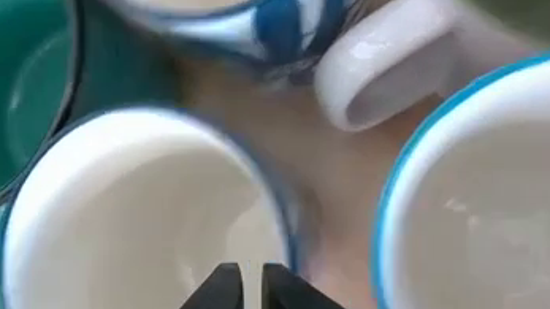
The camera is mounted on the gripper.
[request] which one is more distant the surface at (365, 95) or the surface at (233, 16)
Use a full sentence.
[reply] Between the surface at (365, 95) and the surface at (233, 16), the greater distance from the camera belongs to the surface at (365, 95).
[request] What is the distance between the camera and the surface at (259, 43)? Use a full sentence.
[reply] The image puts the surface at (259, 43) at a depth of 15.0 cm.
[request] In terms of distance from the camera, does the surface at (412, 110) exceed the surface at (392, 34)? Return a boolean.
[reply] true
[request] Find the distance between the surface at (236, 84) and the camera. Use a full sentence.
[reply] Looking through the camera, the surface at (236, 84) is about 24.1 cm away.
[request] depth of the surface at (343, 206)
Use a full sentence.
[reply] The surface at (343, 206) appears at a camera distance of 22.2 cm.
[request] Between the surface at (412, 110) and the surface at (236, 84), how far is it? Use a full sentence.
[reply] The distance from the surface at (236, 84) to the surface at (412, 110) is 7.8 cm.
